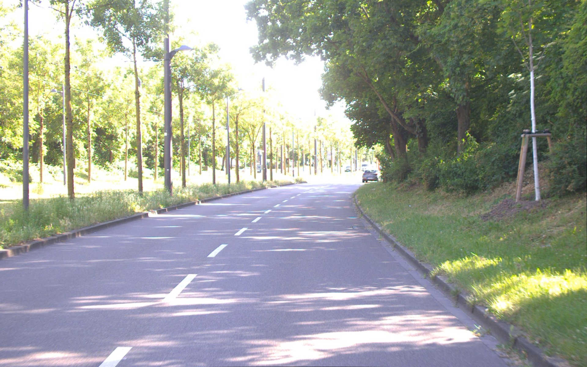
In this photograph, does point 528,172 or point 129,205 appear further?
point 129,205

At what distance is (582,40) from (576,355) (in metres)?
10.7

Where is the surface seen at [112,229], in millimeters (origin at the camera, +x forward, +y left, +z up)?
(25314, 4329, -1196)

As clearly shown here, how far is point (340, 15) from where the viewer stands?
3555 centimetres

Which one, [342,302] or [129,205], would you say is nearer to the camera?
[342,302]

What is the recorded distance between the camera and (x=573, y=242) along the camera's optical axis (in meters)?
14.9

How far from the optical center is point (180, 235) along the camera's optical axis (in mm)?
23204

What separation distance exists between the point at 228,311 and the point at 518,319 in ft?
10.5

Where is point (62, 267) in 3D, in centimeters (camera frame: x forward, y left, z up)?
(1564, 342, -130)

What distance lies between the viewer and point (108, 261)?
17.0m

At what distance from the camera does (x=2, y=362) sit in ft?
26.9

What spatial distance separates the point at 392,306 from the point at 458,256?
380cm

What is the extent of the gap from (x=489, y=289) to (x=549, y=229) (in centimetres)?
577

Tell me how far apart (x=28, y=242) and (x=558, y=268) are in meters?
9.86

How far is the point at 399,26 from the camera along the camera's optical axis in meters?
28.1

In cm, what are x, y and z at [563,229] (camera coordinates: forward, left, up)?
(1618, -421, -77)

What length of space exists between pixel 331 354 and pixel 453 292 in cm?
419

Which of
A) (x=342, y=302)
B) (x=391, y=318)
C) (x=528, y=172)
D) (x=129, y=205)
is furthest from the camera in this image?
(x=129, y=205)

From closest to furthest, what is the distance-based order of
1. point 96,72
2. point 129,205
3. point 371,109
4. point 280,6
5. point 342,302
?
point 342,302, point 129,205, point 280,6, point 371,109, point 96,72

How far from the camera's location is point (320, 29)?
35.5 meters

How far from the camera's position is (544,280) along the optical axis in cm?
1109

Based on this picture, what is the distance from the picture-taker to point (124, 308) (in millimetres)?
11436

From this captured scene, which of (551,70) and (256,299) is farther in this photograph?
(551,70)
